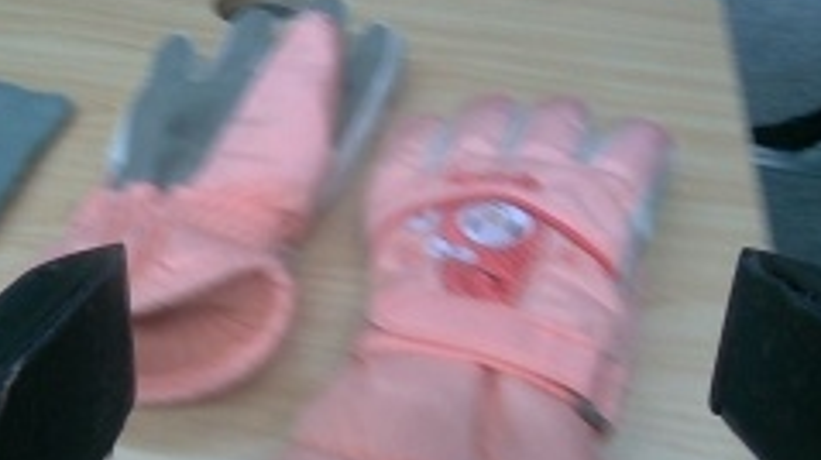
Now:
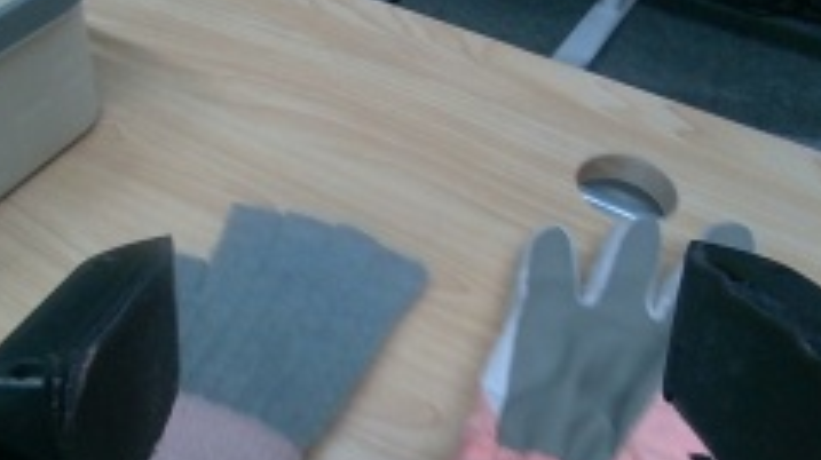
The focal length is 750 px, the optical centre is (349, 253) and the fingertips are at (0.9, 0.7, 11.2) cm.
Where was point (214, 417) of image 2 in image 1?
out of view
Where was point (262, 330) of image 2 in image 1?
out of view
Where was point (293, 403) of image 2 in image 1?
out of view
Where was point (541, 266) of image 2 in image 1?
[164, 67]
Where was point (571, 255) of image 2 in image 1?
[192, 53]
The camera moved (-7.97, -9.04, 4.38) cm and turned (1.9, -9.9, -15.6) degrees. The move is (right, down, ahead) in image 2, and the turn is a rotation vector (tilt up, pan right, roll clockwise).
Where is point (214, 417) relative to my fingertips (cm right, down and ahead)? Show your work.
Same point in image 1: out of view, so can't triangulate
Estimated depth ≈ 26.1 cm
Right of the camera = (x − centre x) × depth ÷ focal length = (214 − 349) × 26.1 ÷ 750 = -4.7 cm
Down from the camera = (y − centre y) × depth ÷ focal length = (417 − 253) × 26.1 ÷ 750 = 5.7 cm
From the fingertips = (right, down, depth) − fingertips = (-4.7, 5.7, 26.1) − (0.9, 0.7, 11.2) = (-5.6, 5.0, 14.9) cm
Between the fingers? no
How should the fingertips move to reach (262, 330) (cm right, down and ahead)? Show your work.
Same point in image 1: out of view, so can't triangulate
Estimated depth ≈ 29.1 cm
Right of the camera = (x − centre x) × depth ÷ focal length = (262 − 349) × 29.1 ÷ 750 = -3.4 cm
Down from the camera = (y − centre y) × depth ÷ focal length = (330 − 253) × 29.1 ÷ 750 = 3.0 cm
From the fingertips = (right, down, depth) − fingertips = (-3.4, 3.0, 29.1) − (0.9, 0.7, 11.2) = (-4.3, 2.3, 17.9) cm
Between the fingers? no
